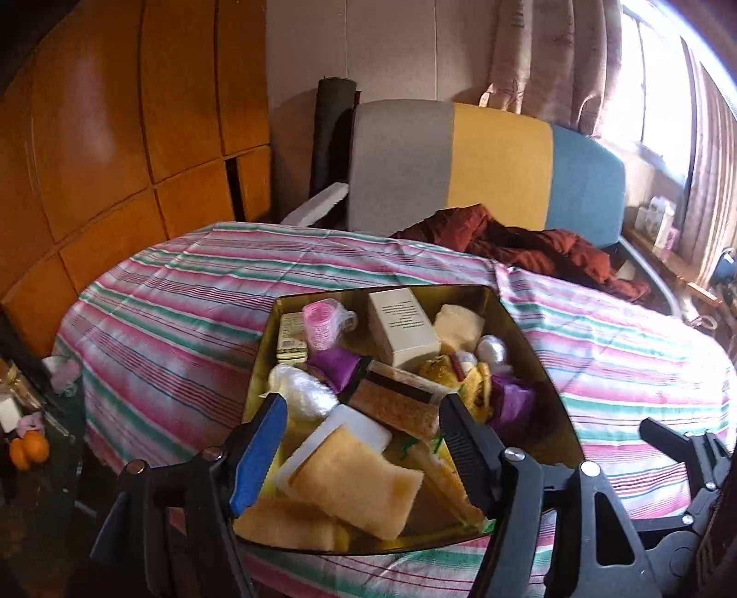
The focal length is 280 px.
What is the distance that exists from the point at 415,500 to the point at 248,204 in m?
1.274

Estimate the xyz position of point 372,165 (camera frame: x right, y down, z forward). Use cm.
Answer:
(3.8, -58.3, 94.3)

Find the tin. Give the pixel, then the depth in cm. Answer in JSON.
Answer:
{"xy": [546, 406], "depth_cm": 22.1}

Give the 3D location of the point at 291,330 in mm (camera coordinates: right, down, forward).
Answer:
(-81, 10, 318)

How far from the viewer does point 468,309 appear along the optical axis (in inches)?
14.15

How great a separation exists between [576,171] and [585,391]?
0.932 metres

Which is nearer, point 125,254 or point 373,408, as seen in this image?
point 373,408

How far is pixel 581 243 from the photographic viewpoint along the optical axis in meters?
0.543

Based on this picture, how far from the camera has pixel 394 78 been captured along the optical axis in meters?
0.893

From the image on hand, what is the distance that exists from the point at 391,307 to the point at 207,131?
1053mm

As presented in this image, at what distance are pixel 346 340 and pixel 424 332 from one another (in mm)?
109

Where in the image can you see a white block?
(354, 428)

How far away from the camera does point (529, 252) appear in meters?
0.551

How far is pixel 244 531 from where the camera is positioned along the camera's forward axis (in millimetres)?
128

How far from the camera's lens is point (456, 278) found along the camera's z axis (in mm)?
448

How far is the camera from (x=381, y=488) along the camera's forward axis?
6.19 inches

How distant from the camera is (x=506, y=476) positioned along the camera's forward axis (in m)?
0.068

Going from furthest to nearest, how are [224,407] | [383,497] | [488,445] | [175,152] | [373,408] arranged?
[175,152]
[224,407]
[373,408]
[383,497]
[488,445]

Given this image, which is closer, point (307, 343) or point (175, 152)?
point (307, 343)

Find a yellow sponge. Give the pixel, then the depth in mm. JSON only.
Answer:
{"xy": [359, 482], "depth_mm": 157}
